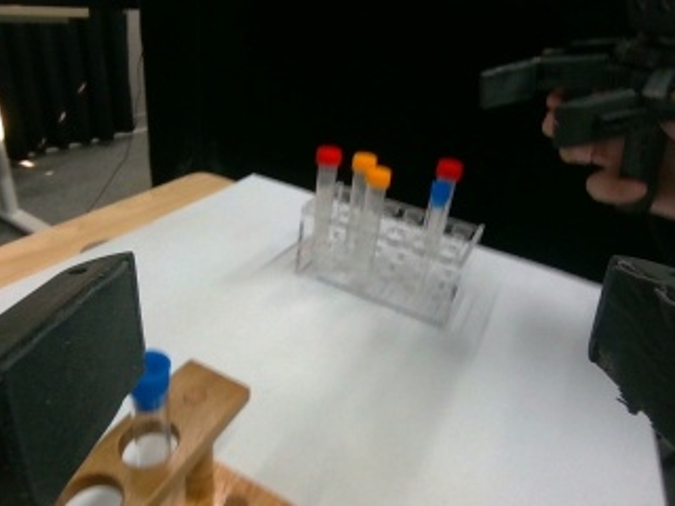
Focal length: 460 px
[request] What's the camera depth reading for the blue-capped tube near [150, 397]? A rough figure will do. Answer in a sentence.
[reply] The distance from the camera to the blue-capped tube near [150, 397] is 6 inches.
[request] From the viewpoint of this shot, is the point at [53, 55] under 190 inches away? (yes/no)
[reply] Yes
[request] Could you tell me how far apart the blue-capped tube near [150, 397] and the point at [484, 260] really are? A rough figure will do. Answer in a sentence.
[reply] The real-world distance between the blue-capped tube near [150, 397] and the point at [484, 260] is approximately 17 inches.
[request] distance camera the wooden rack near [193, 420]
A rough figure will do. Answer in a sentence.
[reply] Relative to the camera, the wooden rack near [193, 420] sits at a depth of 7 inches.
